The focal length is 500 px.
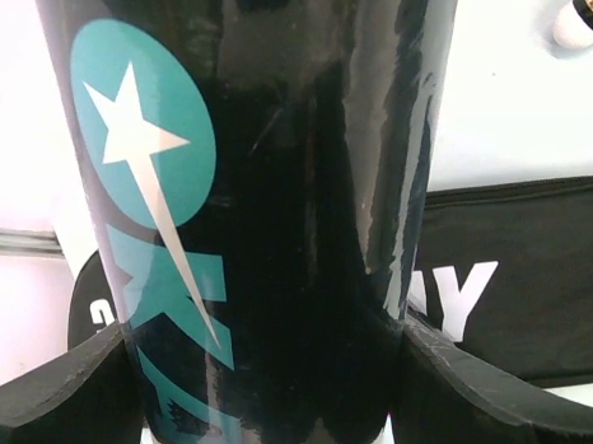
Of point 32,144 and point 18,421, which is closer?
point 18,421

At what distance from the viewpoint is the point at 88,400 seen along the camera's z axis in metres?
0.077

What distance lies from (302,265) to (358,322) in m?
0.019

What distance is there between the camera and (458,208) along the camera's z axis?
32.6cm

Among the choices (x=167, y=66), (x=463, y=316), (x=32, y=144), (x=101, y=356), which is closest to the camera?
(x=167, y=66)

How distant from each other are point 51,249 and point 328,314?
0.823 meters

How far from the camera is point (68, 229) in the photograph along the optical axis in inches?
29.57

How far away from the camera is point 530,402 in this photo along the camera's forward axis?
7.6 cm

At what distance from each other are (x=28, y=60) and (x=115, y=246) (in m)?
0.654

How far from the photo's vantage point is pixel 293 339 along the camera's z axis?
0.272 feet

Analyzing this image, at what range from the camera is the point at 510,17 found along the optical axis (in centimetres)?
33.3

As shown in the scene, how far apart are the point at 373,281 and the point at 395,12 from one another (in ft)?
0.139

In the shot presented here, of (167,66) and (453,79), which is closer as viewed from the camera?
(167,66)

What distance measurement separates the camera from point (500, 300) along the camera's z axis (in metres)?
0.301

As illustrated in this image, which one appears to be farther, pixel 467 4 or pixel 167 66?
pixel 467 4

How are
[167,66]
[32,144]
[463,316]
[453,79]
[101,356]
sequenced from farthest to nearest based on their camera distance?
[32,144] > [453,79] > [463,316] > [101,356] > [167,66]

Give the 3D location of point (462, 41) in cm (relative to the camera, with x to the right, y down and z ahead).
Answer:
(11.3, -12.3, 35.3)

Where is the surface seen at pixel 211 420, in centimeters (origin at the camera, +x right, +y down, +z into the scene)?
(-1.7, 3.9, 9.4)

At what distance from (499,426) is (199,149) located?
53mm

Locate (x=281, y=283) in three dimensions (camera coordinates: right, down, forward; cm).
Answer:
(-0.2, 1.0, 7.7)

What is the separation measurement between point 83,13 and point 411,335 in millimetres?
89

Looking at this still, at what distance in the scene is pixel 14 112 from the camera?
25.56 inches

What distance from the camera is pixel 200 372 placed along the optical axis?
0.288 ft
